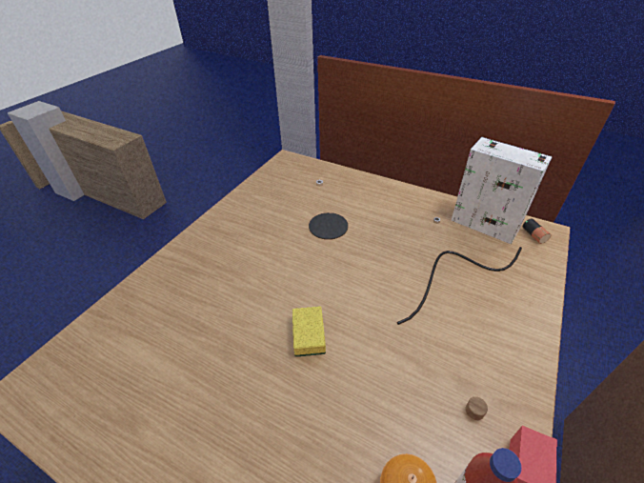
depth to the battery @ <536, 231> (centimetres) ... 92.1
d(the cylinder @ <476, 408>, the sponge @ <308, 332>) (centimetres) ... 31.3
depth at the sponge @ <308, 332> (centimetres) ... 71.9
estimated 3D distance, the battery @ <536, 231> to the coaster @ <328, 226> (centimetres) ... 51.5
the coaster @ <328, 226> depth value (centimetres) ... 98.4
the cylinder @ <476, 408>/pixel <456, 129> closer to camera ... cylinder @ <476, 408>
